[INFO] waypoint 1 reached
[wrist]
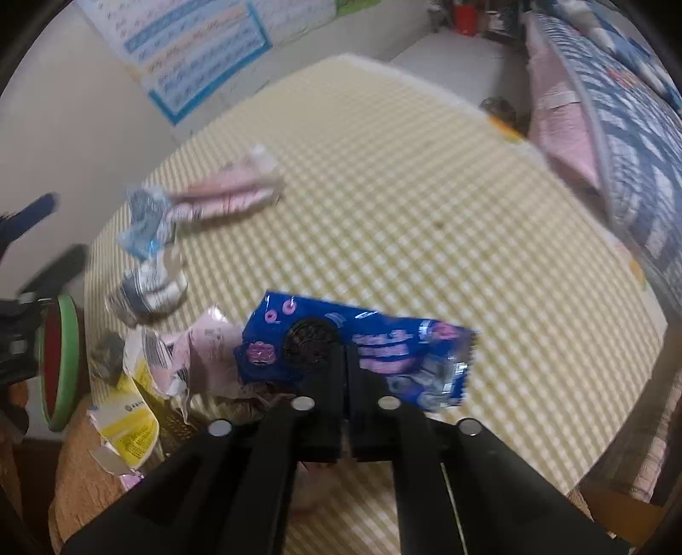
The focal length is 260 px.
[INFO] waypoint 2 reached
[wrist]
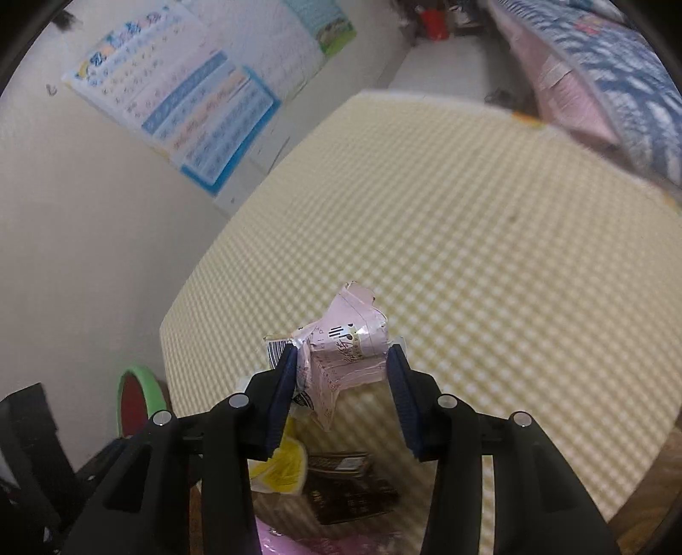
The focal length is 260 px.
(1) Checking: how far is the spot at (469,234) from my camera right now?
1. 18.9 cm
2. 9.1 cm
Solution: 1
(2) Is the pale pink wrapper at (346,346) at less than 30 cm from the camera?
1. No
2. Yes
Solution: 2
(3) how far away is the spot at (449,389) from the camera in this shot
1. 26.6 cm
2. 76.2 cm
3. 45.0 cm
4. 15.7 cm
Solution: 4
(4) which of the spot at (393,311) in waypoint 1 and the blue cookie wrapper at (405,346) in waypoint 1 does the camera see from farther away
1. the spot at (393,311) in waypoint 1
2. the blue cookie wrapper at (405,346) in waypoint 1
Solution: 1
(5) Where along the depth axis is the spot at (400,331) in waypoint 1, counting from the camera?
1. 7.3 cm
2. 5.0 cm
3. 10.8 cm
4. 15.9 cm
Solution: 3
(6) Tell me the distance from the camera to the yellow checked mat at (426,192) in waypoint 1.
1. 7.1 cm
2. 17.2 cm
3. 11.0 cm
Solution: 2
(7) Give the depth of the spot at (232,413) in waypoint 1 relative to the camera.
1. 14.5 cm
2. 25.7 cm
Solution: 1
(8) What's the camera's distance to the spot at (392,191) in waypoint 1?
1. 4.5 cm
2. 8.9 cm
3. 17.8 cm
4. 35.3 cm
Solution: 3
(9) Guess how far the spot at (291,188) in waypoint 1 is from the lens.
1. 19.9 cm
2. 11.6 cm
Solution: 1
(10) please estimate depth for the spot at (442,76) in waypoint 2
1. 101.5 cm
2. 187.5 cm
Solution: 1
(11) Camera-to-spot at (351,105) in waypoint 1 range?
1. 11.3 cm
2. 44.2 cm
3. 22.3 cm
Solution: 3
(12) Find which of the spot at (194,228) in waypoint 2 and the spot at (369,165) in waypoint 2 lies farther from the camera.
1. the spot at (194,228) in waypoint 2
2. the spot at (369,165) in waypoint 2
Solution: 1
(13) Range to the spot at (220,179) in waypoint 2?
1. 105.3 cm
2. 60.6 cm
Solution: 2
